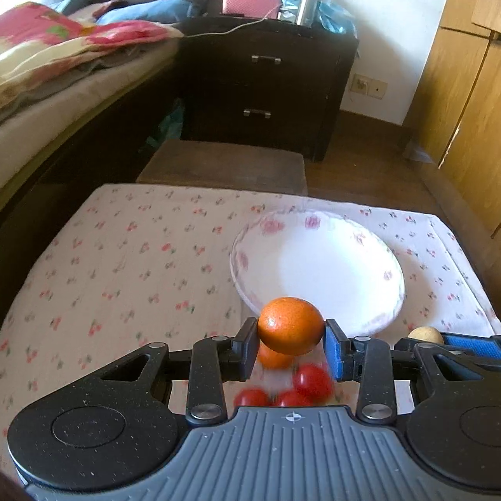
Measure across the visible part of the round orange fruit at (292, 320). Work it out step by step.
Real size: about 2.9 cm
Edges: (286, 354), (296, 298)
Size in the image = sqrt((296 - 286)^2 + (354 - 298)^2) = 57 px
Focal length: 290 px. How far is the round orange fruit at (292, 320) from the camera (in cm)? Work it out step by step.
Distance = focal length * real size / size in the image = 290 * 2.9 / 57 = 14.8 cm
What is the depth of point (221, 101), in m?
0.847
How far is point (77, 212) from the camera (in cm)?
32.1
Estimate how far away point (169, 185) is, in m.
0.402
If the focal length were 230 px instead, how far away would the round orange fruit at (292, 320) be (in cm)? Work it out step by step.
Distance = focal length * real size / size in the image = 230 * 2.9 / 57 = 11.7 cm
